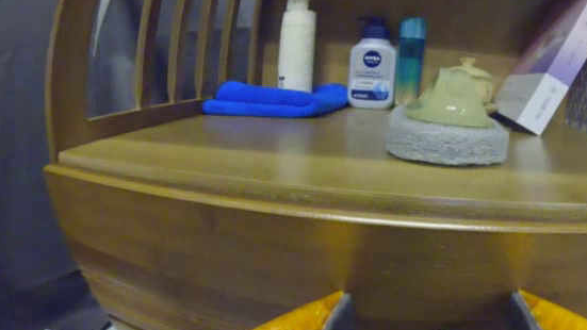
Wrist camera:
How far away from the viewer does the point at (559, 153) sit in centimeters? Roughly is fine.
=> 18
How far away from the viewer does the drawer located at (424, 276) sit in centimeters? Roughly is fine.
=> 12
How far away from the viewer does the point at (238, 292) sit in centimeters? Roughly is fine.
=> 16
